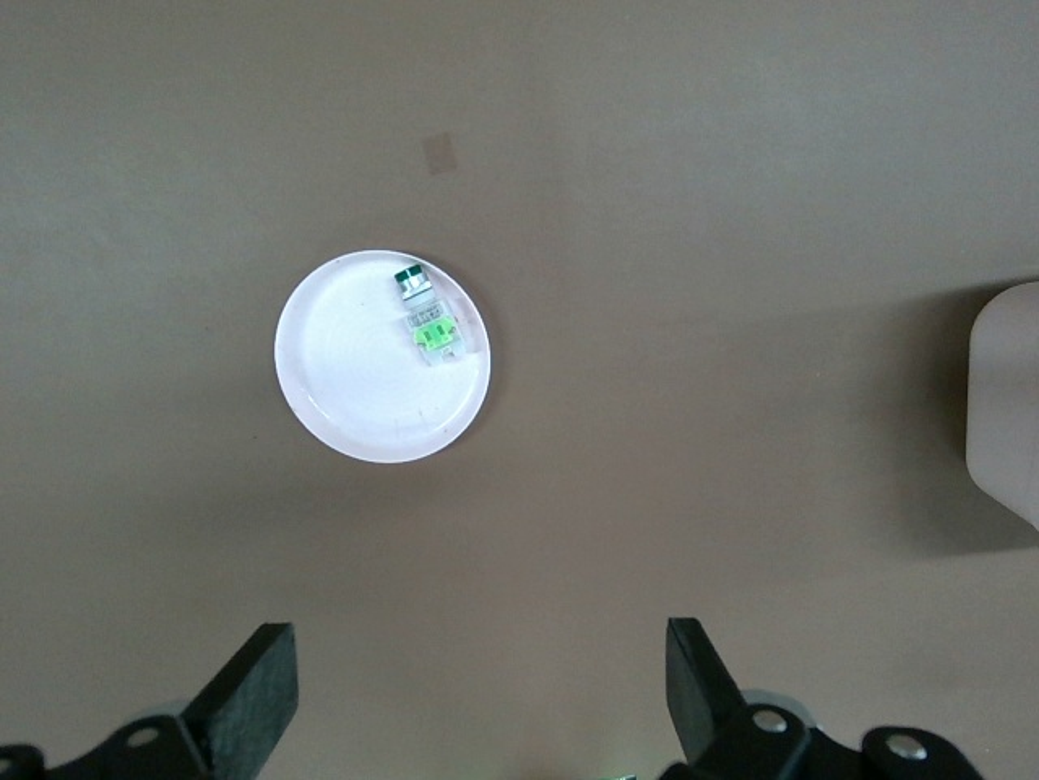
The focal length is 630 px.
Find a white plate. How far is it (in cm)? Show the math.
Location: (359, 382)
Opposite edges: (275, 356), (489, 356)
Size in pixels = 489 − 275 = 214 px
Actual size ≈ 18.5 cm
Depth = focal length × actual size / size in pixels = 630 × 18.5 / 214 = 54.5 cm
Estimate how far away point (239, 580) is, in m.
0.611
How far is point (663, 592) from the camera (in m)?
0.615
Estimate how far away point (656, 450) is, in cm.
57.9
